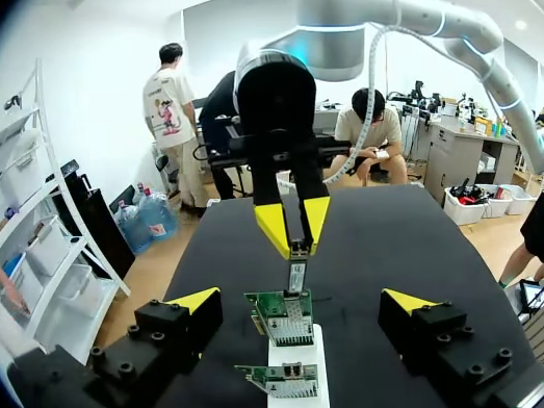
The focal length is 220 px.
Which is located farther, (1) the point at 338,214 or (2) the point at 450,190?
(2) the point at 450,190

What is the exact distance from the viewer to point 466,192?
134.9cm

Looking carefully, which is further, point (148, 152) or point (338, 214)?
point (148, 152)

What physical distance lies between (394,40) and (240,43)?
6.657 ft

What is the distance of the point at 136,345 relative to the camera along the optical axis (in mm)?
51

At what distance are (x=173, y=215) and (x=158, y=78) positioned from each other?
48.73 inches

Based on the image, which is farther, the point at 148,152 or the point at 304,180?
the point at 148,152

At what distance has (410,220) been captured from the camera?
46.6 centimetres

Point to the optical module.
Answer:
[296,273]

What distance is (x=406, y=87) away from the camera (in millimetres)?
2209

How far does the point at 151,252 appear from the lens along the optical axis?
1.752m

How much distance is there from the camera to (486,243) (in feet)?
3.572

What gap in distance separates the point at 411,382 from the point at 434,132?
80.59 inches

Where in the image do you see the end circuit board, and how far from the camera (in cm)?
(287,317), 21.8 cm

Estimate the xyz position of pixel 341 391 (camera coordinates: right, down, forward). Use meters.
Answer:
(0.082, 0.248, 0.198)

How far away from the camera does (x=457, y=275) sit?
0.296 metres

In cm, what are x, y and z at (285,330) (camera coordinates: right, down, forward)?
(1.3, 15.4, 23.6)

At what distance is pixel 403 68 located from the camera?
208.3 cm

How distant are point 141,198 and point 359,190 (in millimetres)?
1869
